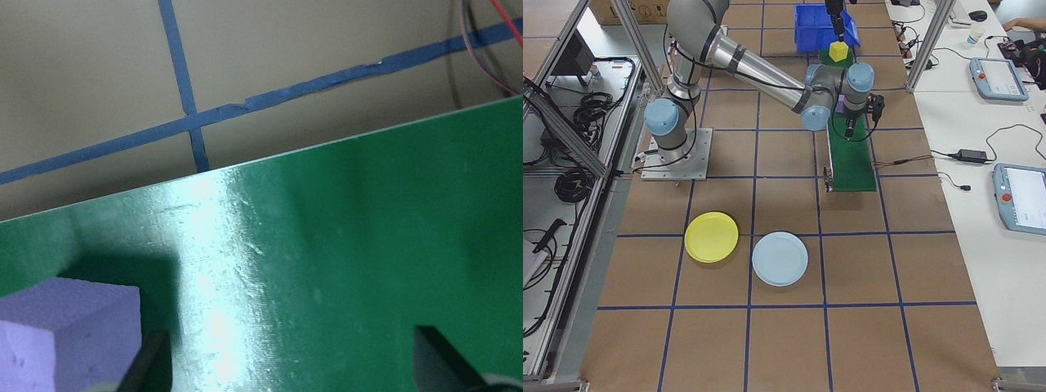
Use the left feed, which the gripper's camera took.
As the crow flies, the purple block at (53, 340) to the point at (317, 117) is 186 millimetres.
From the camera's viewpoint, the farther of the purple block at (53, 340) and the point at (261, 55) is the point at (261, 55).
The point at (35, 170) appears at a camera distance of 326 millimetres.
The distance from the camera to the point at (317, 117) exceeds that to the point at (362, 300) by 66 millimetres.
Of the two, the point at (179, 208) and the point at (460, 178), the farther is the point at (179, 208).
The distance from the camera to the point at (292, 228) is 192 millimetres.
